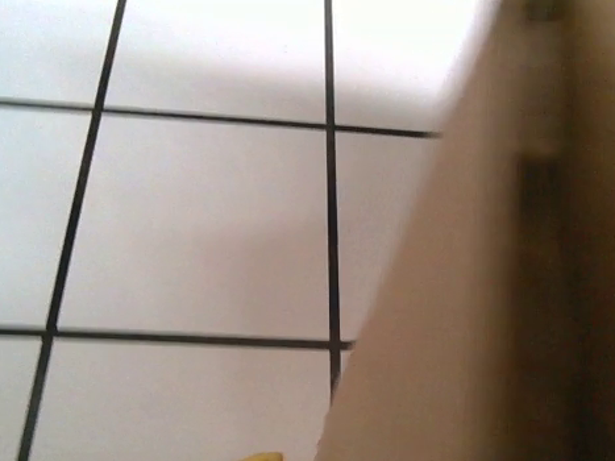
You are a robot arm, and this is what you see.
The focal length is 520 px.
Q1. Is the breadth of the tiles smaller than 20 cm? Return JSON.
A1. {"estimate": true}

Q2. How far is the tiles from me, looking through this camera? Use centimeters. Return JSON.
A2. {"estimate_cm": 20.3}

